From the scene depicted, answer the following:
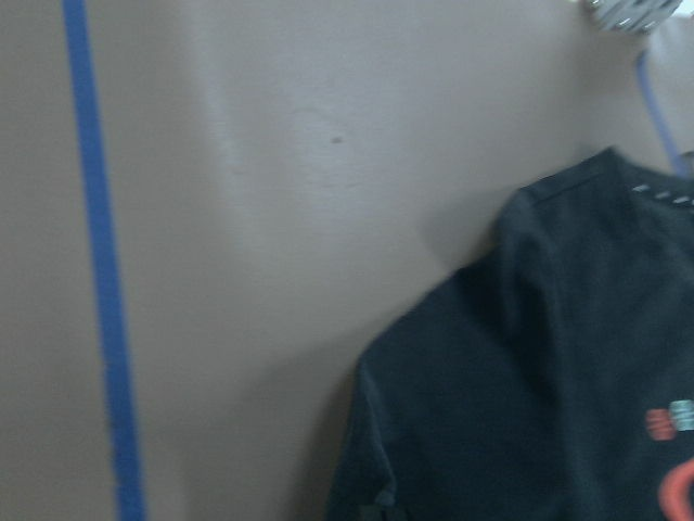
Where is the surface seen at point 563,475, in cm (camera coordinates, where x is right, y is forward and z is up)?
(10.7, 25.0, -10.5)

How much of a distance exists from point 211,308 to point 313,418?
0.216 ft

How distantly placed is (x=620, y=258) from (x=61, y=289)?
1.032 ft

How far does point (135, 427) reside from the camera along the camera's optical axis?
0.643 ft

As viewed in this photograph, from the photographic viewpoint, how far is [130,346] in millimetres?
205

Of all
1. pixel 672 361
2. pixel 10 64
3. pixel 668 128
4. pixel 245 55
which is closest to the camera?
pixel 10 64

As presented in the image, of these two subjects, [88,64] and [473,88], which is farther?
[473,88]

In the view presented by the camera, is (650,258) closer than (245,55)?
No

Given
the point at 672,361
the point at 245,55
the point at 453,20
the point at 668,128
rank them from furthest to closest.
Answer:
the point at 668,128, the point at 453,20, the point at 672,361, the point at 245,55

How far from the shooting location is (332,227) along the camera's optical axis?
0.257 metres

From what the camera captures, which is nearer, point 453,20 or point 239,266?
point 239,266

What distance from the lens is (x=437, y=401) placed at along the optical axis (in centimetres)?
24.4

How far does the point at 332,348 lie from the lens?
0.774ft

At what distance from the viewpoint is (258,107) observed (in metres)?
0.263

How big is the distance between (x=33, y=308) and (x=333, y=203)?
14.1cm

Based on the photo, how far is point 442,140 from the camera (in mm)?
304

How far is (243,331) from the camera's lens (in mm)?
223

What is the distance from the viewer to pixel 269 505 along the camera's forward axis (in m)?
0.205

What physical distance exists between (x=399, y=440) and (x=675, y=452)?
0.581 feet

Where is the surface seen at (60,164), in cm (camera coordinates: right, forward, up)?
(-12.4, 21.8, 4.3)

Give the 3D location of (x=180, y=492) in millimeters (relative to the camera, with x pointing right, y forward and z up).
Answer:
(-65, 195, -88)

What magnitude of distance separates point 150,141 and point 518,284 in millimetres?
199

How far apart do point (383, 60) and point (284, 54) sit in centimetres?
6.3
